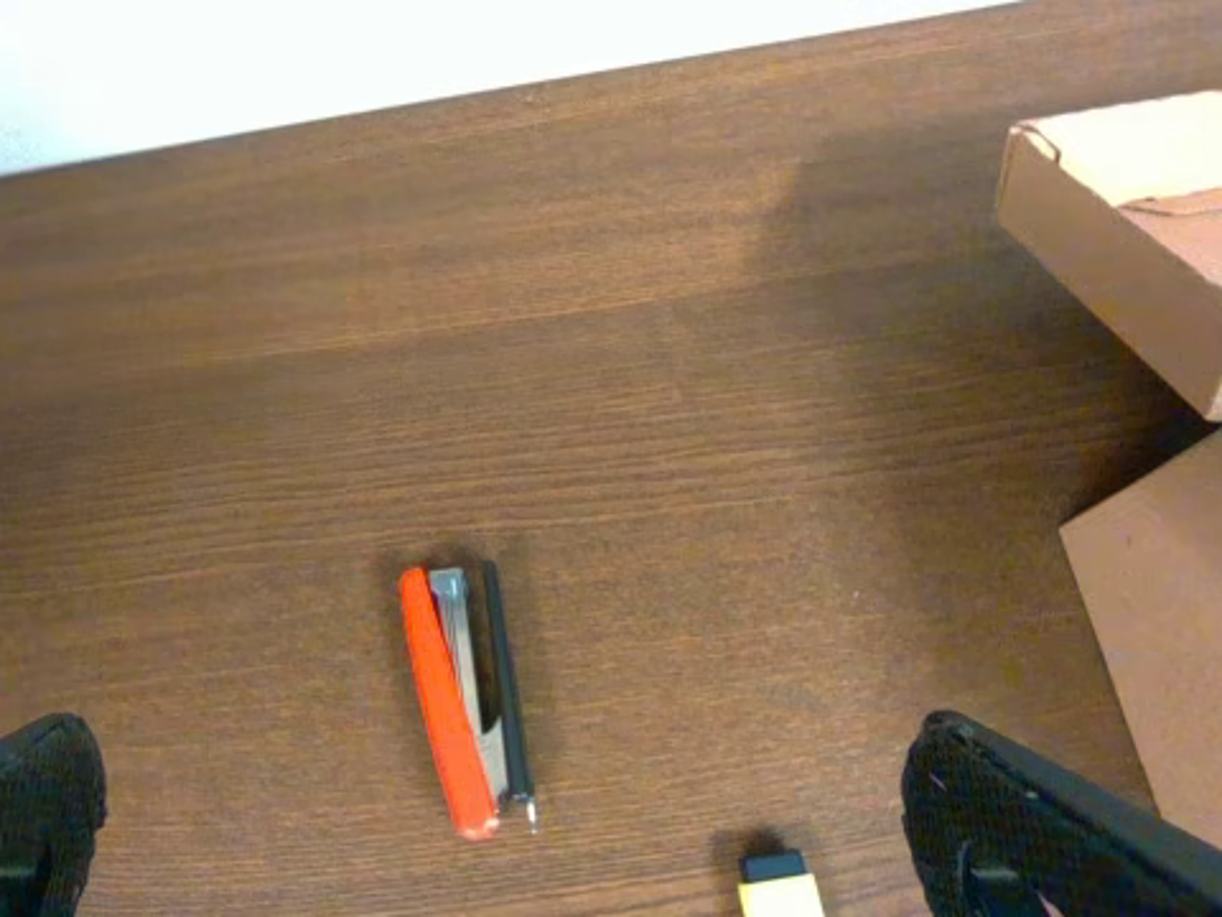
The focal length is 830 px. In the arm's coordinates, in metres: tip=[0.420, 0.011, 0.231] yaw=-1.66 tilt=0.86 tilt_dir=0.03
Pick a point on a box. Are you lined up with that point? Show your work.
Box: at (1162, 192)
Where the gripper would land if lowered straight down: (591, 790)
Error right in the image ≈ 0.241 m
Error up in the image ≈ 0.225 m
Image right, in the arm's axes = (cos(yaw), sin(yaw)) = (cos(-1.66), sin(-1.66)) = (-0.089, -0.996)
Image up, in the arm's axes = (-sin(yaw), cos(yaw)) = (0.996, -0.089)
Move = error right · image right + error up · image up = 0.241 · (-0.089, -0.996) + 0.225 · (0.996, -0.089) = (0.203, -0.260) m
Goal = tip + move = (0.420, 0.011) + (0.203, -0.260) = (0.623, -0.249) m
Distance to move = √(0.203² + (-0.260)²) = 0.330 m
Lined up (within 0.02 m)? 0.330 ≥ 0.02, so no
